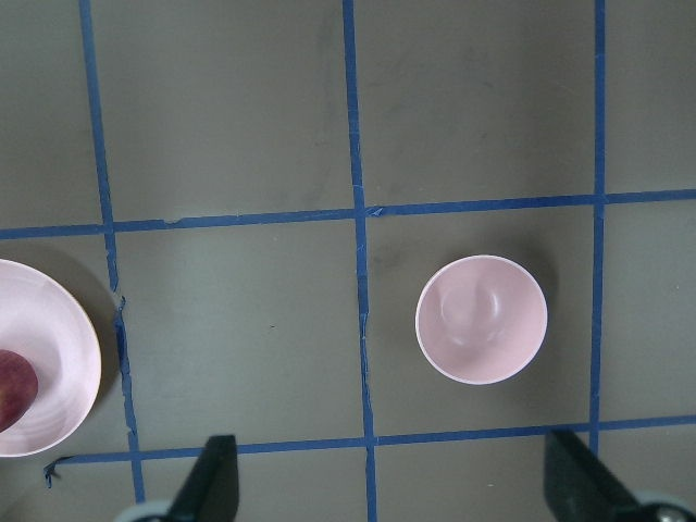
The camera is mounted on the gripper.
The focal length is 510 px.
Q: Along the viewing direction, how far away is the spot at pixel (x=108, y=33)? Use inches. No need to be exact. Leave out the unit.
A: 18
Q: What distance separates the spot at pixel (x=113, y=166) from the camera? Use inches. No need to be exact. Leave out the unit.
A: 19
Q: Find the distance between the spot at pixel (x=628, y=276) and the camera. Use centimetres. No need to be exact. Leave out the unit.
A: 51
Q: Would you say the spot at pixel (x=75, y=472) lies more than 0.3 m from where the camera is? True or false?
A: True.
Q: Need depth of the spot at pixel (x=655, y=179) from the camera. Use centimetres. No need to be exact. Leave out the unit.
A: 49
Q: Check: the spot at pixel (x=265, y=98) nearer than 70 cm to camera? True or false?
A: True.
